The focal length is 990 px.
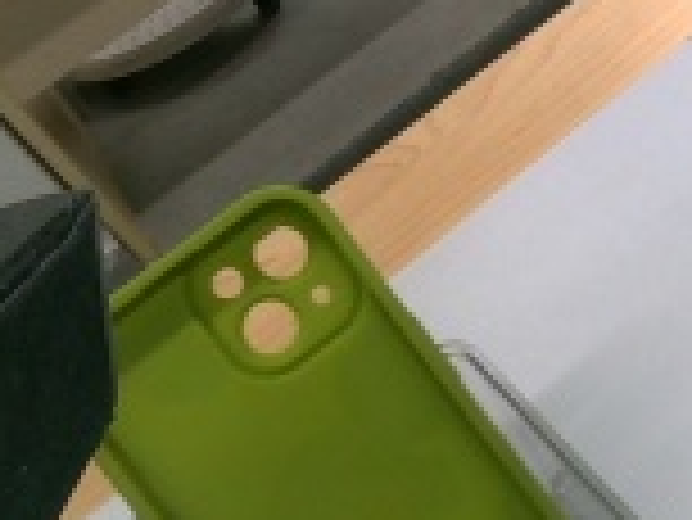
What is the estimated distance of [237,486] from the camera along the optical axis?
24.0cm

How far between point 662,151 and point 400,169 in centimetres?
13.4

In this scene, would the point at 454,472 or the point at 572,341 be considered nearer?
the point at 454,472

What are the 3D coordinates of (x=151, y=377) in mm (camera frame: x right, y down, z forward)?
(-45, 27, 240)

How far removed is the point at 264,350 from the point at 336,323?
0.75 inches

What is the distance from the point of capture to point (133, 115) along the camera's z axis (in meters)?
1.919

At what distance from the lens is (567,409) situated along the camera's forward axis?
30.7cm

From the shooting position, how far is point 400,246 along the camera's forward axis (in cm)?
42.1

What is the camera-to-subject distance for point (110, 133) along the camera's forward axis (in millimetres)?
1912

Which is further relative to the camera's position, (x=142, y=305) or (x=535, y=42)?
(x=535, y=42)

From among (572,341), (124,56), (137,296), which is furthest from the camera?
(124,56)

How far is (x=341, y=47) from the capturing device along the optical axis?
5.699 ft

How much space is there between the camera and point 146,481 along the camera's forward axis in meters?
0.238

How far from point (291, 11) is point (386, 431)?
174.8 centimetres

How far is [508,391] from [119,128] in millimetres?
1684

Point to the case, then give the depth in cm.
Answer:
(368, 513), 24.1 cm

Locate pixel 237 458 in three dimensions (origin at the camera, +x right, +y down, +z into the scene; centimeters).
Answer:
(-2.5, 4.6, 24.0)

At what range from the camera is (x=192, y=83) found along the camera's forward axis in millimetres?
1889
